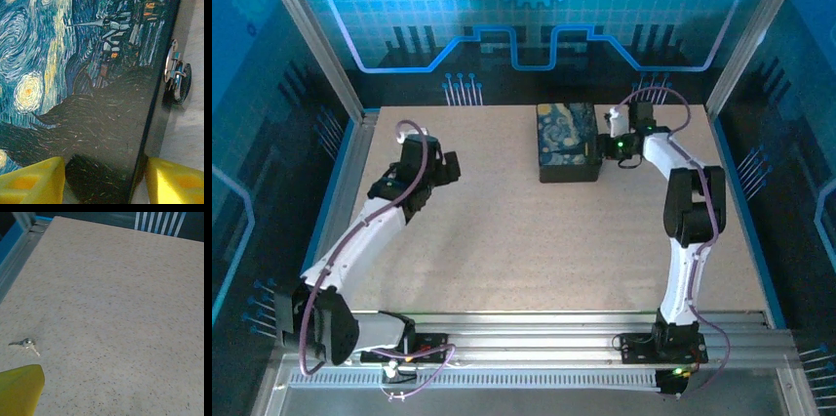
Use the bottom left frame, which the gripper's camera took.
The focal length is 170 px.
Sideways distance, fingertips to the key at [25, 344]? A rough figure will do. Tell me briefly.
Looks like 181 mm left.
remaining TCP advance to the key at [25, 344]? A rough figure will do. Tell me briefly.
The key at [25, 344]: 171 mm.
